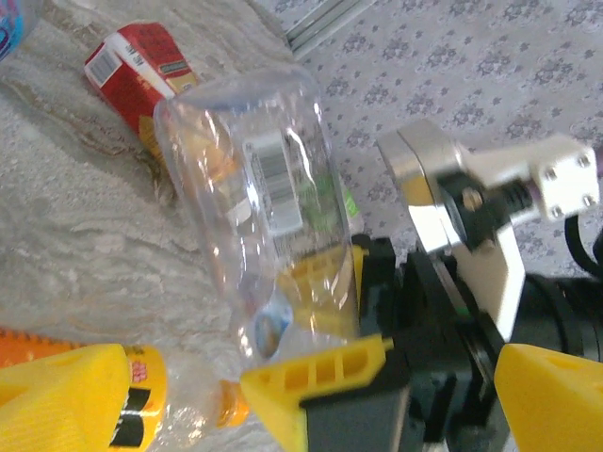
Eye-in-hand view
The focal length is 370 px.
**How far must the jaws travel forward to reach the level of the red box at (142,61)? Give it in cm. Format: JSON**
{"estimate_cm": 23.7}

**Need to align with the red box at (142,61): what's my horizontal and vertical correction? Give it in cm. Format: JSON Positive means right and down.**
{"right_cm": -12.9, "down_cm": -6.5}

